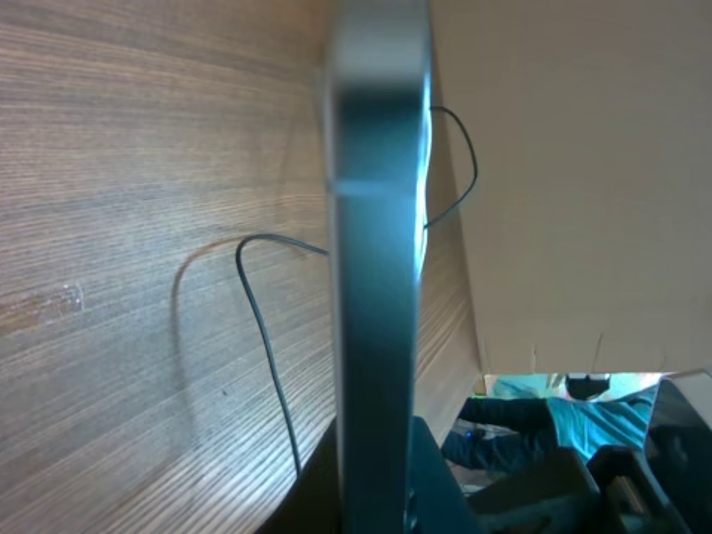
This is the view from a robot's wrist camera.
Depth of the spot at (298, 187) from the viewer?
Roughly 485 millimeters.
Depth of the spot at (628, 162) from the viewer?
Roughly 785 millimeters.
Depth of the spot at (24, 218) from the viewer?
Roughly 266 millimeters.
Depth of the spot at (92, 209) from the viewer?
Roughly 300 millimeters.
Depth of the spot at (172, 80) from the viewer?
Roughly 360 millimeters.
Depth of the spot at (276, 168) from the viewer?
Roughly 457 millimeters.
